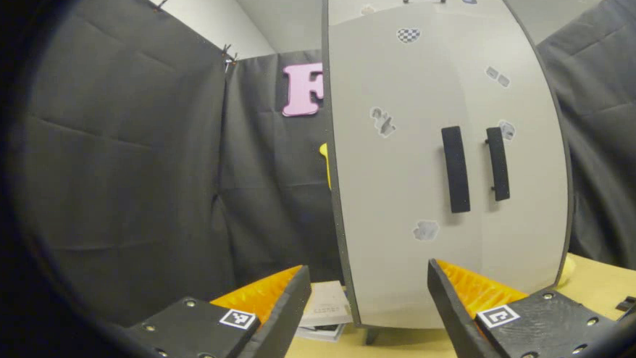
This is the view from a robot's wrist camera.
Checking: how far is the point at (367, 146) from the point at (521, 80) in centimetres? Round it. Number only. 42
Give me the range from the camera to the point at (316, 112). [centimetres] Round it. Number only. 116
Can you measure the point at (175, 143) to the point at (529, 139) in centimetres? Round it. Number only. 121
